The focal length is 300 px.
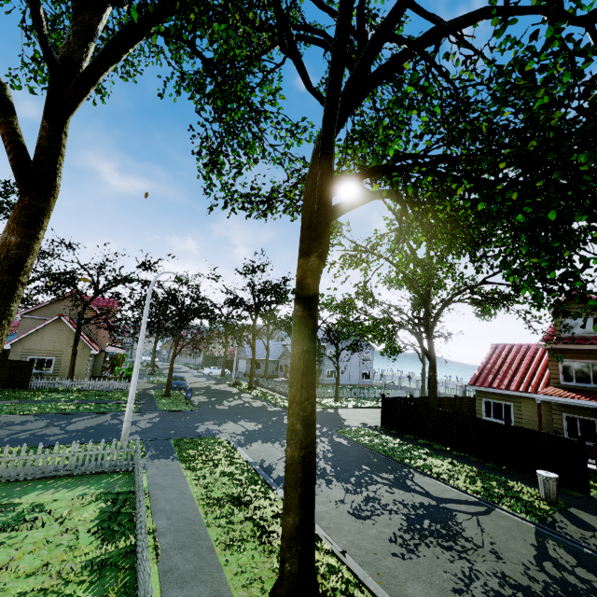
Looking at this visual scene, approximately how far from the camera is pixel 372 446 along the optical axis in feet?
55.9

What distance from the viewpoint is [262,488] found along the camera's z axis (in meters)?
10.6

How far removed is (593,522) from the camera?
391 inches

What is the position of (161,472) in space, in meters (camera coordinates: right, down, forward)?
(-5.16, 6.57, 11.27)

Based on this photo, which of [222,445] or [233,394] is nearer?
[222,445]

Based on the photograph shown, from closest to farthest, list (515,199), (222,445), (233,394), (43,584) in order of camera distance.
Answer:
1. (515,199)
2. (43,584)
3. (222,445)
4. (233,394)

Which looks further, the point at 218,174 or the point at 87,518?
the point at 218,174

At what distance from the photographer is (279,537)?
7.90 m

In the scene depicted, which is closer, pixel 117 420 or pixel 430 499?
pixel 430 499

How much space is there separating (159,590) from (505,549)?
28.9 feet

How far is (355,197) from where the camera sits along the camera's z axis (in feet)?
28.0

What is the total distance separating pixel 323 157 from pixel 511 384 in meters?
21.4

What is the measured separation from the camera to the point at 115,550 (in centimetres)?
677

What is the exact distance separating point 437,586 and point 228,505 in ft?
19.3

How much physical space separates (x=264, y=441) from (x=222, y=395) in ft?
51.5

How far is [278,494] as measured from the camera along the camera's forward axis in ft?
34.0

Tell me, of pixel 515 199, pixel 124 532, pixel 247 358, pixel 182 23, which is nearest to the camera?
pixel 515 199

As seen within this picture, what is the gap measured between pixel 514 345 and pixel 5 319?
95.1 ft

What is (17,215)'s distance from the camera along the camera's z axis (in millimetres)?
9023

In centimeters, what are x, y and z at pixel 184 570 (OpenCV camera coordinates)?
(-245, 582, 639)

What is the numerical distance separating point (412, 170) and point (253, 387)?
35103 mm

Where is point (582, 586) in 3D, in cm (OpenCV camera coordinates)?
(669, 678, 704)

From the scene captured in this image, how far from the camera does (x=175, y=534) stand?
24.8ft
